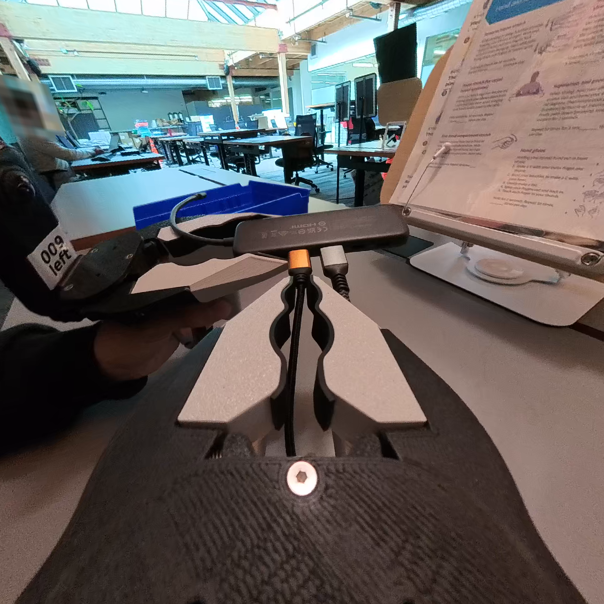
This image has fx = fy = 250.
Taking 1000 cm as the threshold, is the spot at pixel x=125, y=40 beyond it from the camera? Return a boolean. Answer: false
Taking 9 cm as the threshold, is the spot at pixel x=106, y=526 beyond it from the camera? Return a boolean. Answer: false
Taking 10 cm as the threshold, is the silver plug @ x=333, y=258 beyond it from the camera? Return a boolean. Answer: true
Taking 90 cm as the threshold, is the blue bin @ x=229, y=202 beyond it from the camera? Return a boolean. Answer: false
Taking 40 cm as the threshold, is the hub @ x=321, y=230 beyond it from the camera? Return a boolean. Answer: false
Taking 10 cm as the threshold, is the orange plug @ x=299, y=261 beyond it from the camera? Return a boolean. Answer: true
